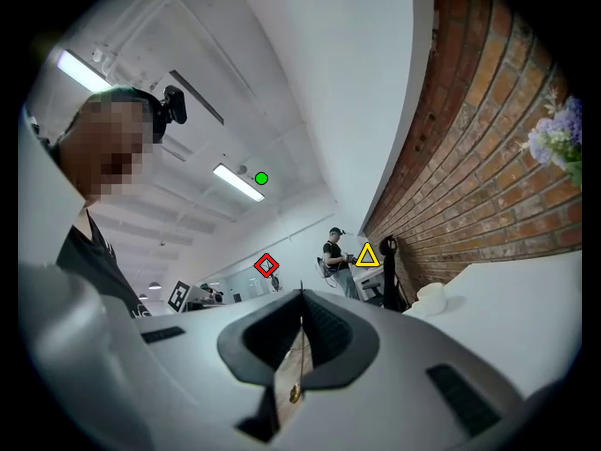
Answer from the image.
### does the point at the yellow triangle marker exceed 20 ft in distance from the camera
No.

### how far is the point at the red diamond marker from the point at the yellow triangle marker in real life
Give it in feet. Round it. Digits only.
8

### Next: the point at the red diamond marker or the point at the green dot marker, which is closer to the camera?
point at the green dot marker

